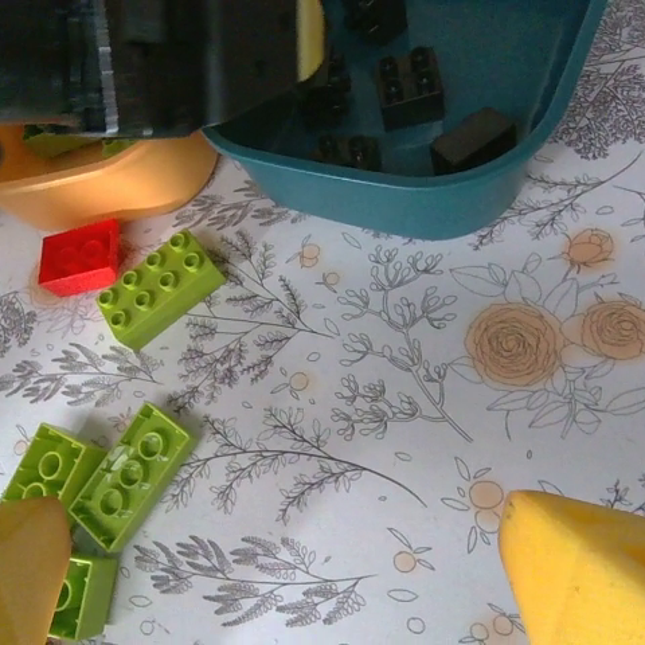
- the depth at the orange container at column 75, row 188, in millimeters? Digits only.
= 268
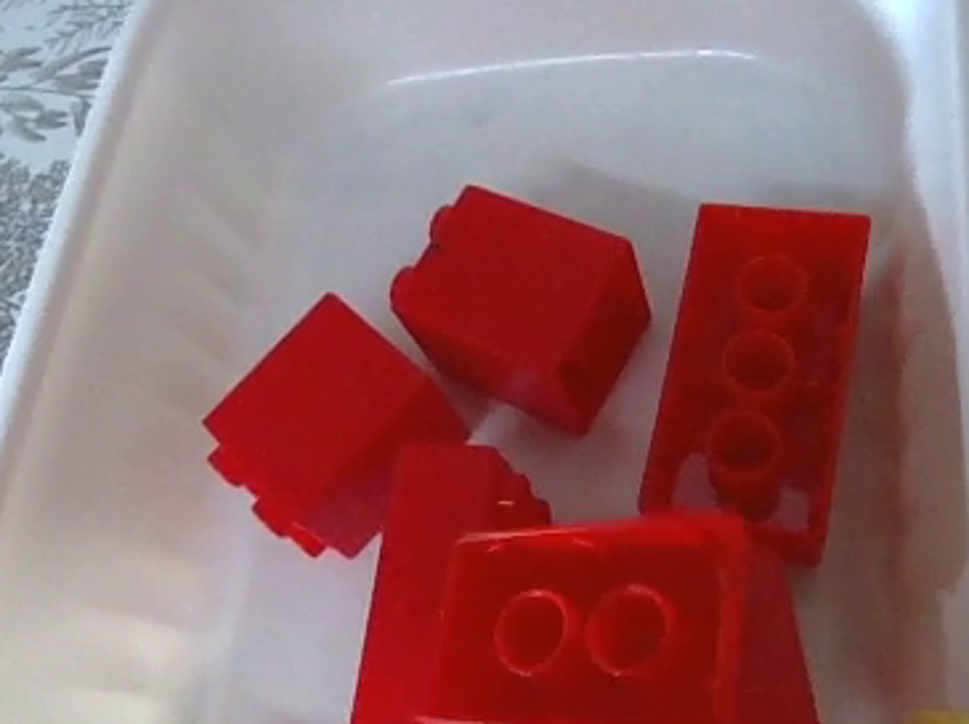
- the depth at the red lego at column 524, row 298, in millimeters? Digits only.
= 199
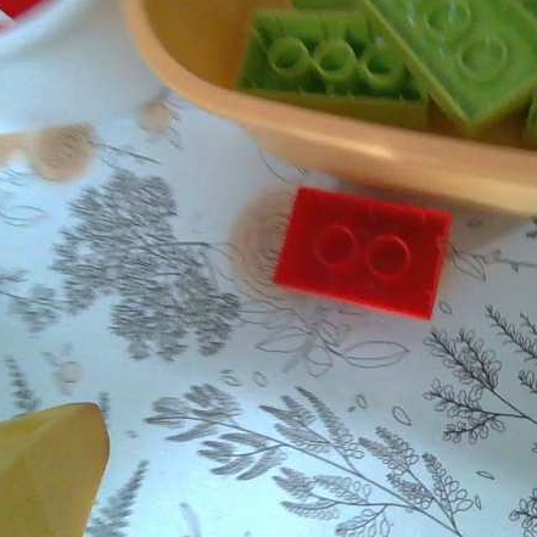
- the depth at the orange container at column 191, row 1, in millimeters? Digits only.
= 141
